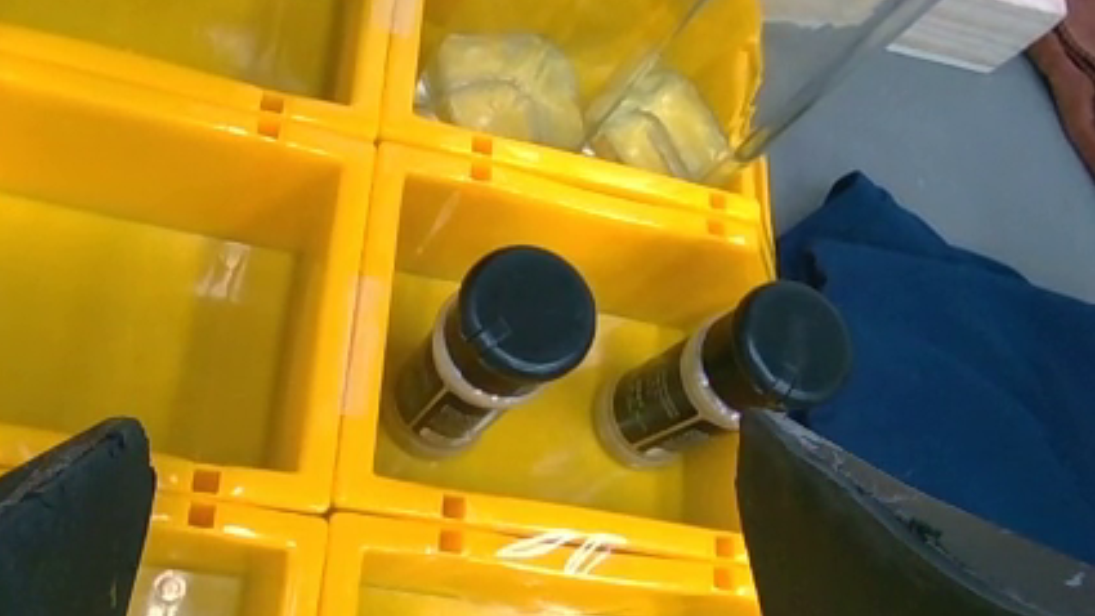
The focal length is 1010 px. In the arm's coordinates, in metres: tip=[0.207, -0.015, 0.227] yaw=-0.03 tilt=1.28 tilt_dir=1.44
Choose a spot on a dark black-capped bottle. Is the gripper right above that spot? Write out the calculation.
Dark black-capped bottle: pixel (519, 320)
Where the gripper would land: (286, 569)
Offset right in the image: about 0.057 m
Offset up in the image: about 0.067 m
Image right, in the arm's axes = (cos(yaw), sin(yaw)) = (cos(-0.03), sin(-0.03)) = (1.000, -0.030)
Image up, in the arm's axes = (-sin(yaw), cos(yaw)) = (0.030, 1.000)
Move = offset right * image right + offset up * image up = 0.057 * (1.000, -0.030) + 0.067 * (0.030, 1.000) = (0.059, 0.065) m
Goal = tip + move = (0.207, -0.015) + (0.059, 0.065) = (0.266, 0.050) m
Distance to move = sqrt(0.059^2 + 0.065^2) = 0.088 m
Lined up (within 0.02 m)? 0.088 >= 0.02, so no
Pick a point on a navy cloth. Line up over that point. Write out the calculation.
Navy cloth: pixel (990, 395)
Where the gripper would land: (286, 569)
Offset right in the image: about 0.299 m
Offset up in the image: about 0.090 m
Image right, in the arm's axes = (cos(yaw), sin(yaw)) = (cos(-0.03), sin(-0.03)) = (1.000, -0.030)
Image up, in the arm's axes = (-sin(yaw), cos(yaw)) = (0.030, 1.000)
Move = offset right * image right + offset up * image up = 0.299 * (1.000, -0.030) + 0.090 * (0.030, 1.000) = (0.302, 0.081) m
Goal = tip + move = (0.207, -0.015) + (0.302, 0.081) = (0.509, 0.066) m
Distance to move = sqrt(0.302^2 + 0.081^2) = 0.313 m
Lined up to begin with (within 0.02 m)? 0.313 >= 0.02, so no
